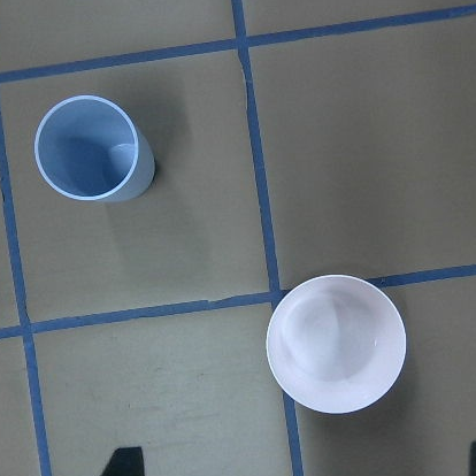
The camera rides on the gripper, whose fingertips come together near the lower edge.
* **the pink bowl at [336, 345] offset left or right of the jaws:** right: 5.5 centimeters
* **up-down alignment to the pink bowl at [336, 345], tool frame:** down: 5.7 centimeters
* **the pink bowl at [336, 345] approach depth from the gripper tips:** 34.0 centimeters
